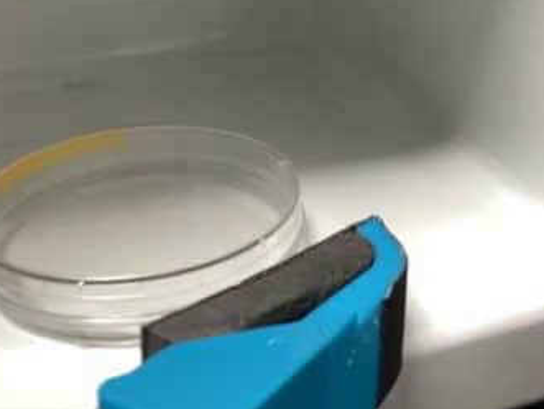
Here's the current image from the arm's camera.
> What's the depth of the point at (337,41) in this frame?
38.9 centimetres.
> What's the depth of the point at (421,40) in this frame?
30.7 centimetres.
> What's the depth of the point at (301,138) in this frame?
30.9 centimetres.
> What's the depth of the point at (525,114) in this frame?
24.6 centimetres.
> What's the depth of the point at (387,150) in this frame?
29.5 centimetres.
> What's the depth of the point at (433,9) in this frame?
29.4 centimetres.
